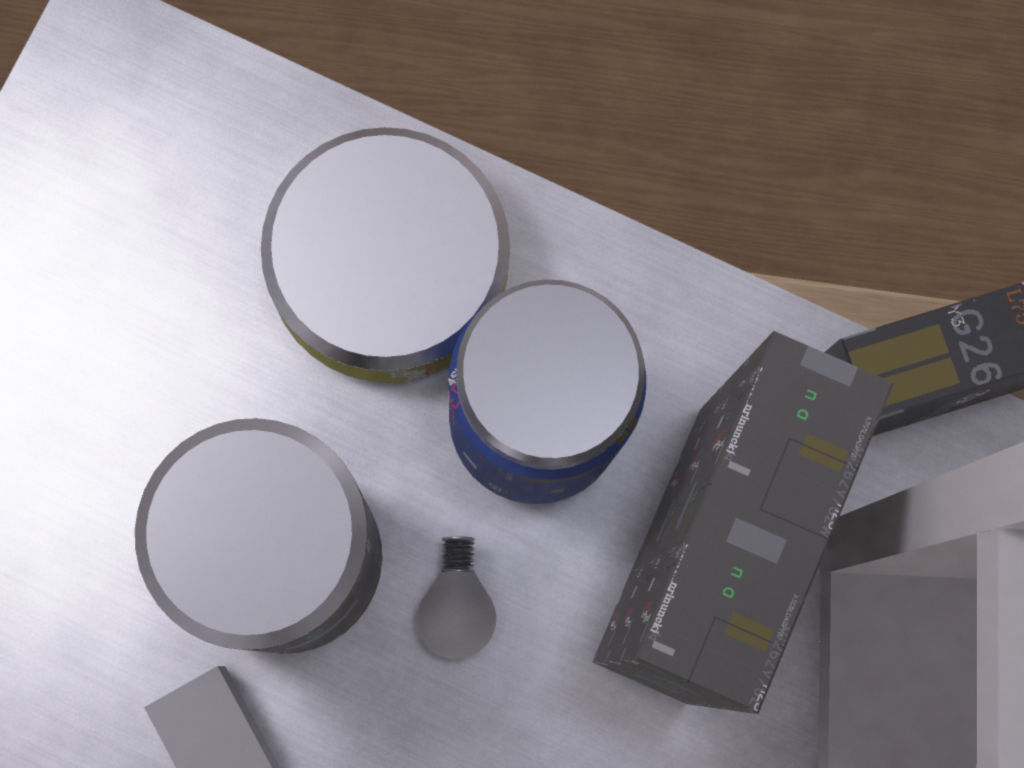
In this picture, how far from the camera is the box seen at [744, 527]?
49.2 cm.
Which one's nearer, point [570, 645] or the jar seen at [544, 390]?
The jar seen at [544, 390].
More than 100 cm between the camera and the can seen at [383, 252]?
No.
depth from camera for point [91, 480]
64.1 cm.
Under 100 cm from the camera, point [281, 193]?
Yes.
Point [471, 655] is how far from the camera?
62.1 cm.
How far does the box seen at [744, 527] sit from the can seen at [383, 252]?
18.7 cm.
